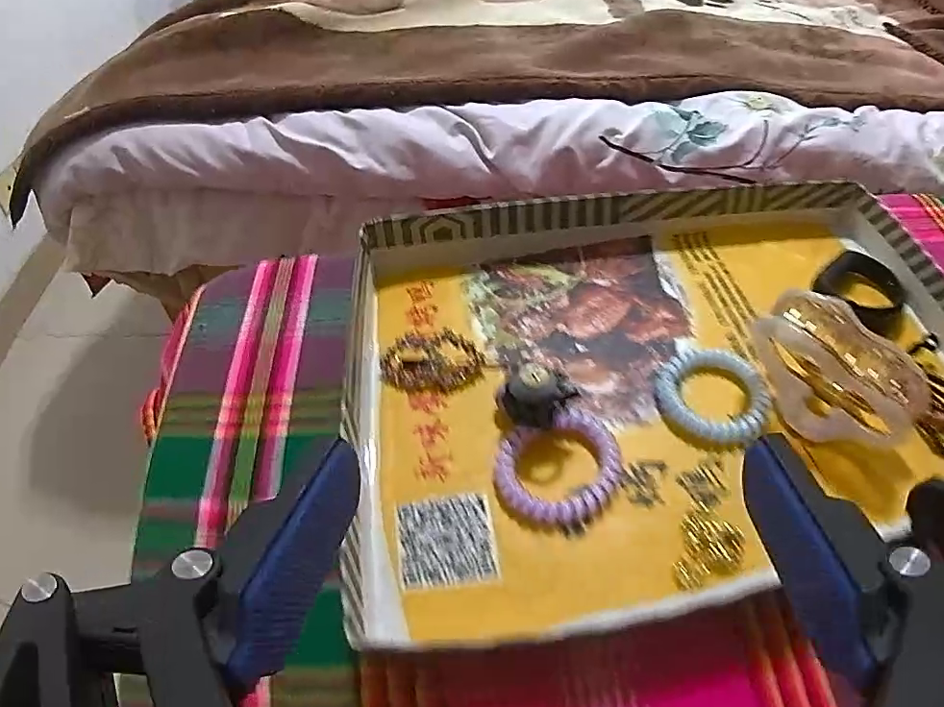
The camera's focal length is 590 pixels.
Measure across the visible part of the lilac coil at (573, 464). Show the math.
True size ≈ 5.4 cm
Endpoints: (498, 494), (618, 447)
Size in the image = √((618 − 498)² + (494 − 447)²) = 129 px
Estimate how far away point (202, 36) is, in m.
0.638
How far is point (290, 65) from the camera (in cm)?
64.6
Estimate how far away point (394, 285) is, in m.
0.330
